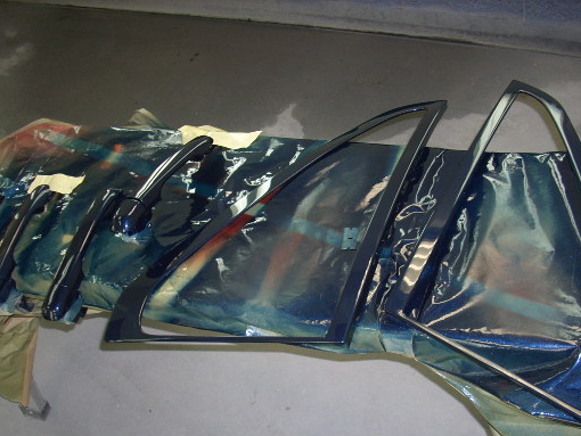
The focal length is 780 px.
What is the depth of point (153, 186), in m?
1.20
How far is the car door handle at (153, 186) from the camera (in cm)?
121.9
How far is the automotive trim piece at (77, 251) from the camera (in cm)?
113.8
